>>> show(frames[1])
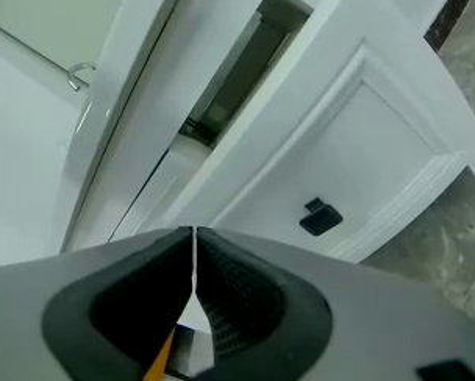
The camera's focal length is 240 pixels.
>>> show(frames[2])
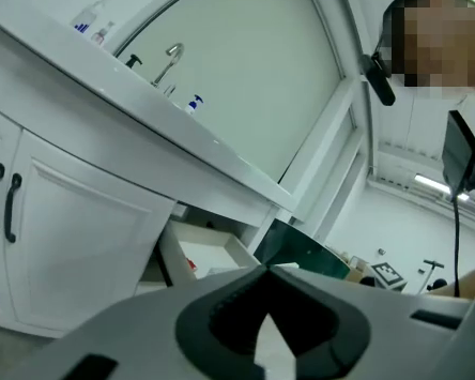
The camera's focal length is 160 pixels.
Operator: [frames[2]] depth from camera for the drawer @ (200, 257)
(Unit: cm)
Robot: 43.1 centimetres
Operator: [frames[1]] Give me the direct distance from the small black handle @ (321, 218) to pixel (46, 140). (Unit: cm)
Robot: 118.5 centimetres
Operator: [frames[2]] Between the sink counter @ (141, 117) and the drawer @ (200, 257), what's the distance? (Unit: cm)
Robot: 36.4 centimetres
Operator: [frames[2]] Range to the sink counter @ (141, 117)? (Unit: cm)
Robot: 20.2 centimetres
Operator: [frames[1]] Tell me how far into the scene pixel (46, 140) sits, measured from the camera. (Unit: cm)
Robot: 87.2 centimetres
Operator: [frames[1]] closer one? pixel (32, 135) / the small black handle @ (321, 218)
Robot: the small black handle @ (321, 218)
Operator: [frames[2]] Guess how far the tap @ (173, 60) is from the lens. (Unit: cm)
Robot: 48.7 centimetres
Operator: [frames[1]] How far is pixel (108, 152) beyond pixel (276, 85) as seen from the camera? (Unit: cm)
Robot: 23.0 centimetres
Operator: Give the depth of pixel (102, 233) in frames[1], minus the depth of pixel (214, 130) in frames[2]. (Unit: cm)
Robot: -49.0 centimetres
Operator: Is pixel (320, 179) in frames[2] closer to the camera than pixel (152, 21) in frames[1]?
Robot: no
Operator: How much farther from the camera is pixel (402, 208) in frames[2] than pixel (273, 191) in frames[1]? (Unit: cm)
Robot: 245.0 centimetres
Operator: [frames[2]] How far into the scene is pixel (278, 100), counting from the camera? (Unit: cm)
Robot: 116.4 centimetres
